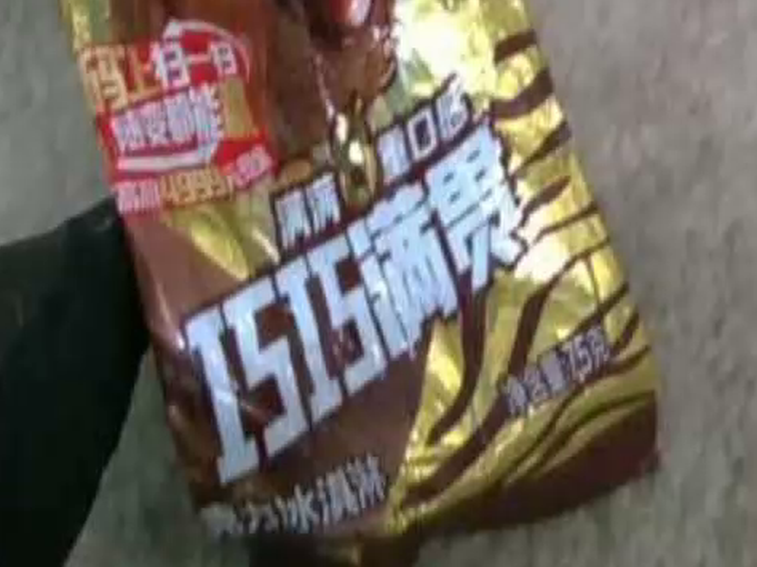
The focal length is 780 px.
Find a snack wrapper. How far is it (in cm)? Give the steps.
Location: (315, 95)
Endpoints: (99, 135), (526, 8)
Size in pixels = sqrt((526 - 99)^2 + (135 - 8)^2) = 445 px
Actual size ≈ 6.2 cm
Distance = focal length * actual size / size in pixels = 780 * 6.2 / 445 = 10.9 cm
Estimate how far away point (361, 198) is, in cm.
10.8
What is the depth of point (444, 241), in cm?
10.8
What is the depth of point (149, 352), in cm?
11.3
